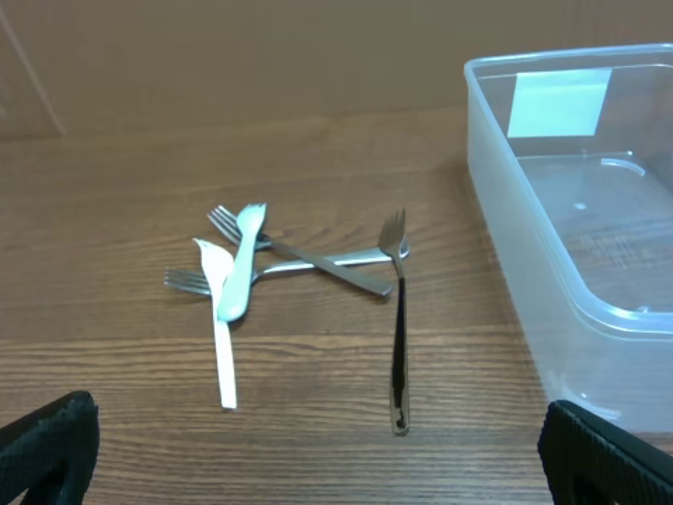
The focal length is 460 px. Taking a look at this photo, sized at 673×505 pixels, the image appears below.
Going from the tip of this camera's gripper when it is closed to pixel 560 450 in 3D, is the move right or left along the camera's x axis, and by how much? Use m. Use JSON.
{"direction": "right", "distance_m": 0.048}

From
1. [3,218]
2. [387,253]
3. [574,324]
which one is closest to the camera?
[574,324]

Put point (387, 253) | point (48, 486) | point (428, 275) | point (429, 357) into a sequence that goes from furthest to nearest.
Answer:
point (387, 253) → point (428, 275) → point (429, 357) → point (48, 486)

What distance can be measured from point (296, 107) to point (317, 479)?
481mm

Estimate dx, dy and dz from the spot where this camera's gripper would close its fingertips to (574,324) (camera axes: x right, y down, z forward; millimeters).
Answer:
(105, -3, 102)

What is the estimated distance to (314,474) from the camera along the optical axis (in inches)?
9.34

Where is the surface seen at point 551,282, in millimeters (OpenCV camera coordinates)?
(101, 14, 217)

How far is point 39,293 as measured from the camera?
37.1 cm

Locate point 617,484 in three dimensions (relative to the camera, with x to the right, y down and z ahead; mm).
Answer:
(45, 37, 73)

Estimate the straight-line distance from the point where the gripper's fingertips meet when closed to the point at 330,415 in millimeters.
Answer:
179

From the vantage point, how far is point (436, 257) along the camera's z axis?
0.362m

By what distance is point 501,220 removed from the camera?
0.329 m

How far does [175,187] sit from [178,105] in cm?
17.2

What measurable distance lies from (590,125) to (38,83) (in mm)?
664

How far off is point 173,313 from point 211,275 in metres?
0.040

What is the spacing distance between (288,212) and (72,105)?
0.395m

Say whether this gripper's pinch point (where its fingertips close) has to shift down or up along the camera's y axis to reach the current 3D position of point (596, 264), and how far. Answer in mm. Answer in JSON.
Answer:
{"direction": "up", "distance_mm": 25}

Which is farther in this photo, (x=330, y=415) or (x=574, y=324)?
(x=330, y=415)

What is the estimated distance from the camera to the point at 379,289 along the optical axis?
1.109 ft

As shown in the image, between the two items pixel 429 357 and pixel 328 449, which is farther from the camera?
pixel 429 357

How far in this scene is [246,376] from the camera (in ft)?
0.949

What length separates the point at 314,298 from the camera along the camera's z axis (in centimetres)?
34.0

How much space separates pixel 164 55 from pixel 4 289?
341 mm

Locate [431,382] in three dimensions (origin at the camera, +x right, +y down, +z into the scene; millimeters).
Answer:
(57, 78, 276)

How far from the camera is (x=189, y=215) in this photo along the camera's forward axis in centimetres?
44.3

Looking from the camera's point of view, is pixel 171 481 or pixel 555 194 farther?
pixel 555 194

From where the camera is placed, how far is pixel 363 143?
1.732 feet
